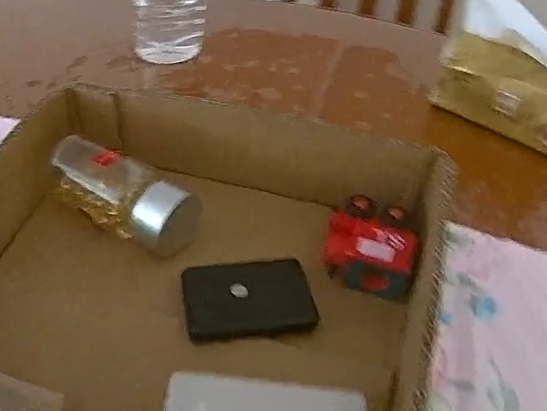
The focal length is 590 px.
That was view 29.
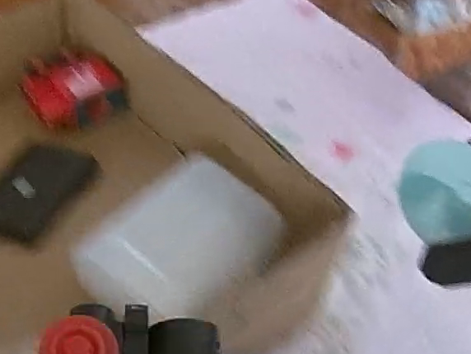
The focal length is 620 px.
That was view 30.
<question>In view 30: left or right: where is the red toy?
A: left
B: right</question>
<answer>A</answer>
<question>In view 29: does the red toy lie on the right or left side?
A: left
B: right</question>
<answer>B</answer>
